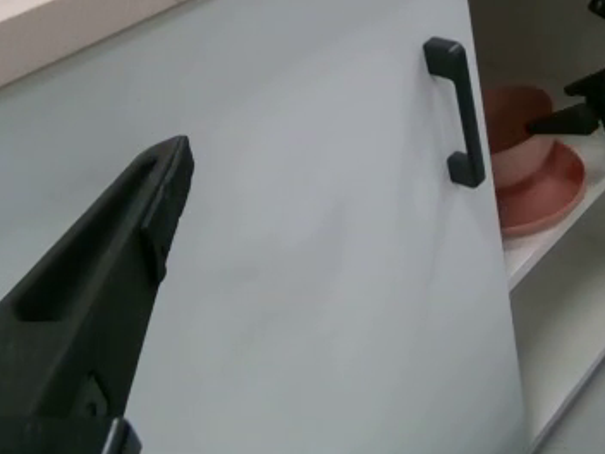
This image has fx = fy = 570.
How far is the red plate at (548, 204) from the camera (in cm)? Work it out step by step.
True span ~ 5.5 cm
Edge pixels: (528, 180), (561, 219)
Span in the image = sqrt((561 - 528)**2 + (219 - 180)**2) = 51 px
Depth = focal length * true span / span in the image = 570 * 5.5 / 51 = 61.5 cm
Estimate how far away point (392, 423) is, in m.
0.396
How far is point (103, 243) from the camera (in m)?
0.094
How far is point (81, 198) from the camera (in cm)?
21.2
